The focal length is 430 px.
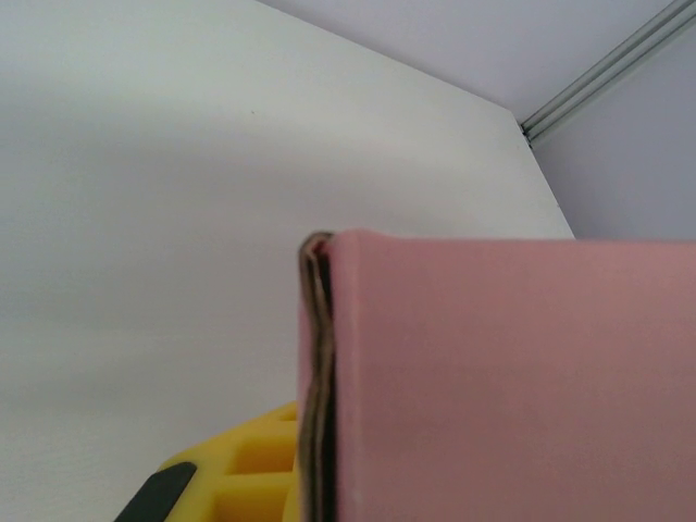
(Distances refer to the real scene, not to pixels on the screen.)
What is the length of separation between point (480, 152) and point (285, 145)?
332 millimetres

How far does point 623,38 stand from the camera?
0.673 meters

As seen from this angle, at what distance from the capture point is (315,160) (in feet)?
1.292

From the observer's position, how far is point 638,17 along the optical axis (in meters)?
0.641

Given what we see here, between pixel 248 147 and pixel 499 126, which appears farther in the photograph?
pixel 499 126

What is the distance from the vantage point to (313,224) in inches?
13.97

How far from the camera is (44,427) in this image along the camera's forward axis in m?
0.197

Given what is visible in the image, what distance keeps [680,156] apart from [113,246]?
745 mm

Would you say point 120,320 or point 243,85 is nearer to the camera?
point 120,320

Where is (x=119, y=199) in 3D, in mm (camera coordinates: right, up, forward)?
(-143, 39, 268)

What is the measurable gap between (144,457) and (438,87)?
58.9cm

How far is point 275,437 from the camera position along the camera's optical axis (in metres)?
0.072

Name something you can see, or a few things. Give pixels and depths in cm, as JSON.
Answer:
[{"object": "doubled pink card", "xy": [511, 381], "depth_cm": 5.2}]

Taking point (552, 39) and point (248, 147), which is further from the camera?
point (552, 39)

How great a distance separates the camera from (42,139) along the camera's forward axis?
0.258m

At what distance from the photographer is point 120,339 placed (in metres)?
0.232

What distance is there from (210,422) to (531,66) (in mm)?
722

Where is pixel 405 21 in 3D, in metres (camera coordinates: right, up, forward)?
(0.081, 0.319, 0.564)
